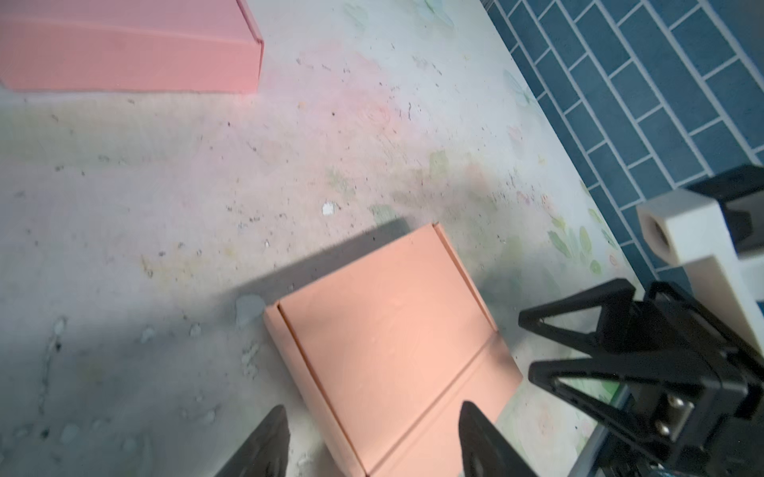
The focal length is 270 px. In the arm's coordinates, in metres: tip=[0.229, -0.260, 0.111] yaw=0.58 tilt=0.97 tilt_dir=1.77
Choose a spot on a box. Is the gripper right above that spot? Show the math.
Box: pixel (391, 345)
Spot straight below the gripper: (314, 405)
Offset right in the image: about 0.048 m
Offset up in the image: about 0.031 m
Image right, in the arm's axes = (cos(yaw), sin(yaw)) = (cos(0.58), sin(0.58)) = (0.836, 0.548)
Image up, in the arm's axes = (-sin(yaw), cos(yaw)) = (-0.548, 0.836)
Move = offset right * image right + offset up * image up = 0.048 * (0.836, 0.548) + 0.031 * (-0.548, 0.836) = (0.023, 0.052) m
Target = tip + move = (0.229, -0.260) + (0.023, 0.052) = (0.252, -0.208) m
Length of the move = sqrt(0.023^2 + 0.052^2) = 0.057 m
Lined up (within 0.02 m)? 0.057 >= 0.02, so no
